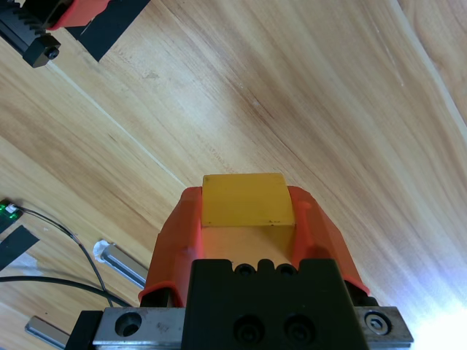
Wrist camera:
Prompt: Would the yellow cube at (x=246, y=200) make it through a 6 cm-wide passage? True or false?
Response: True

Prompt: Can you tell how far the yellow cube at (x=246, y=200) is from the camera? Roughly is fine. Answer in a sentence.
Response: Measured from the camera, the yellow cube at (x=246, y=200) is 13 cm away.

